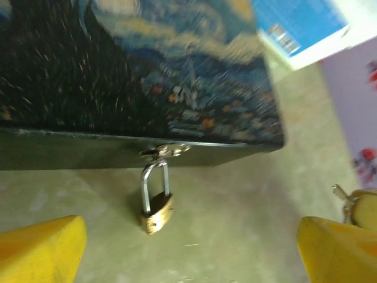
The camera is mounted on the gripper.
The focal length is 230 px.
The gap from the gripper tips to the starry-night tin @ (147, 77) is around eight centimetres.
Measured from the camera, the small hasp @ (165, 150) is fourteen centimetres away.
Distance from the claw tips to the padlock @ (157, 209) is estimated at nine centimetres.
